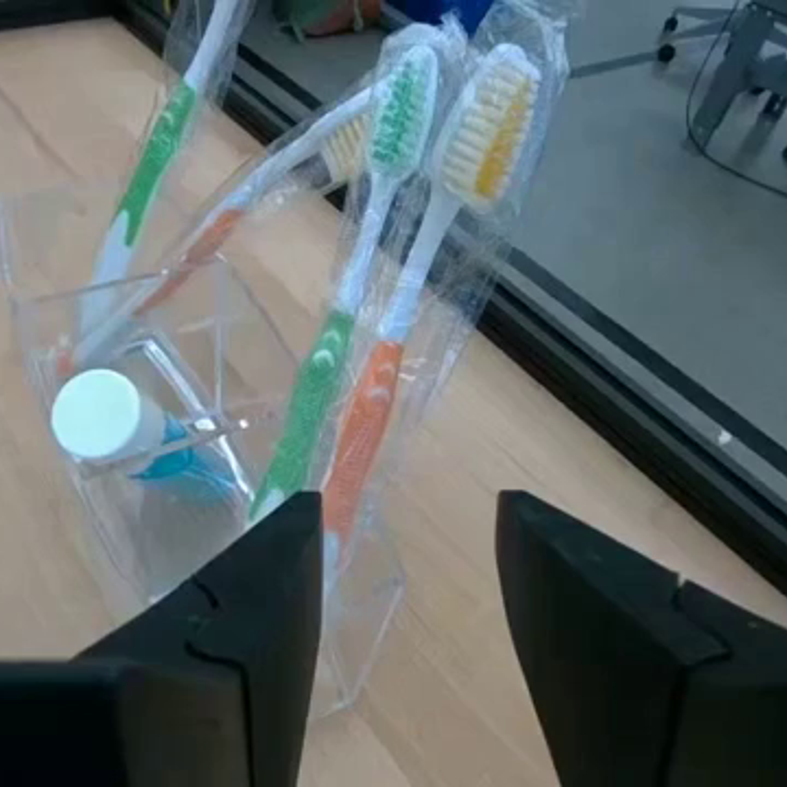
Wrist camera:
Operator: Someone ordered these by distance from the lens, farthest first: the cup at (184, 503), then the toothpaste tube at (97, 412). Is that correct or wrong? Format: JSON
Robot: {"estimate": "correct"}
Operator: Would the toothpaste tube at (97, 412) lead if the toothpaste tube at (97, 412) and the cup at (184, 503) got reeled in toward the camera together? Format: JSON
Robot: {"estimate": "yes"}
